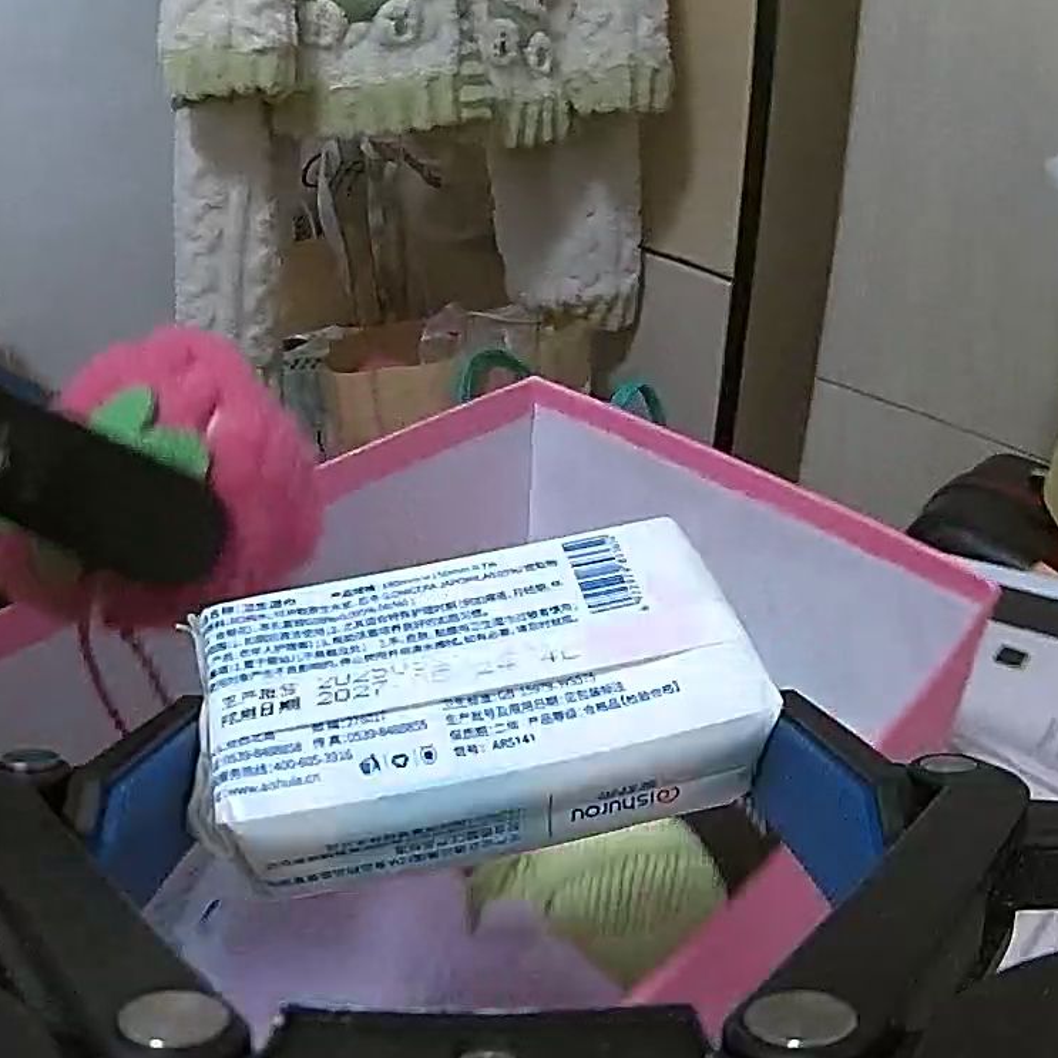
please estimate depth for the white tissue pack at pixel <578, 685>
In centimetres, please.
12.7
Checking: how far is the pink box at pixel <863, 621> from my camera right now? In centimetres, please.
33.9
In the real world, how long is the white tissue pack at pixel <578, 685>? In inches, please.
2.7
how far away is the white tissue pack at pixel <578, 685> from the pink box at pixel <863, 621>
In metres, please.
0.242
